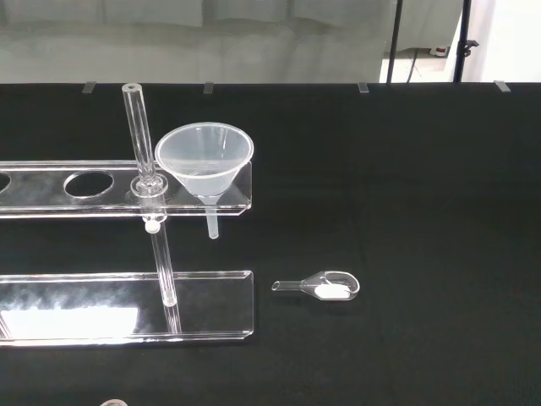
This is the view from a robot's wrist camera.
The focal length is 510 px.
[INFO] the funnel near 204,161 z-depth: 49.6 centimetres
[INFO] depth reading for the shelf near 50,198: 48.3 centimetres
[INFO] which farther point 493,197 vs point 31,259: point 493,197
[INFO] point 168,134 depth: 48.2 centimetres
[INFO] point 2,76 camera distance: 135.3 centimetres
[INFO] camera depth of point 312,74: 141.5 centimetres
[INFO] point 423,281 camera depth: 65.4 centimetres
[INFO] measured depth of point 88,240: 69.5 centimetres
